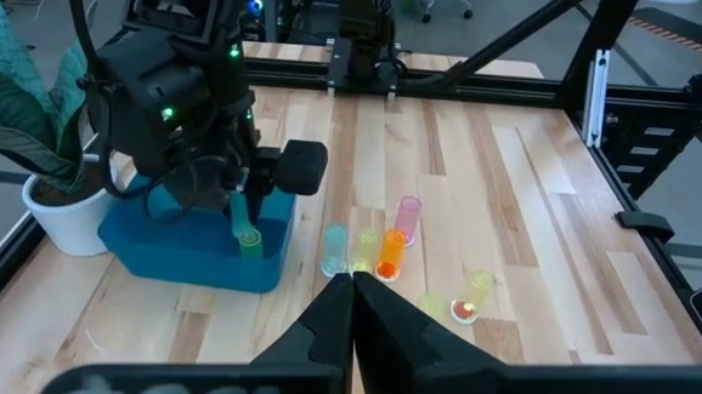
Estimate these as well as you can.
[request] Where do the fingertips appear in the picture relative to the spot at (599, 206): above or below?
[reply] The fingertips appear below the spot at (599, 206) in the picture.
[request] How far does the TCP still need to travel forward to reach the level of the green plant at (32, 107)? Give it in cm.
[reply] 26.5 cm forward.
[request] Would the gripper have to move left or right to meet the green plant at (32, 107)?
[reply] For the green plant at (32, 107), it's left.
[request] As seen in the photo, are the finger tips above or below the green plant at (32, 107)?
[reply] In the photo, the finger tips are below the green plant at (32, 107).
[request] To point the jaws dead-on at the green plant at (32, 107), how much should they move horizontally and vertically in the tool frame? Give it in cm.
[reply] Move the gripper 26.9 cm left and 3.3 cm up.
